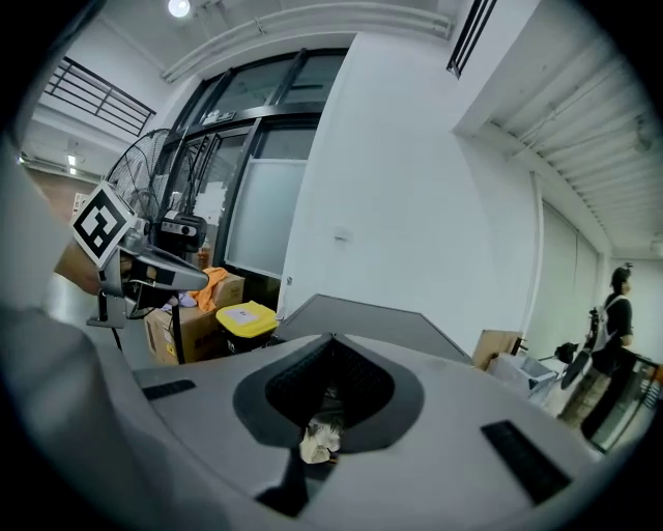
**Question:** How far does point (366,288) lie from the point of view of this shot?
**Answer:** 1077 mm

**Question:** Camera-to-point (380,289) range?
**Answer:** 1067 mm

**Question:** Along the viewing direction, how far away is point (405,248)?
**Answer:** 1043 mm

**Question:** Check which of point (204,158) and point (335,269) is farther from the camera.
**Answer:** point (204,158)

**Question:** Depth difference? point (289,283) vs. point (373,333).
**Answer:** 161 mm

**Question:** Measure point (204,158) to point (289,283), straight line.
**Answer:** 2359 mm

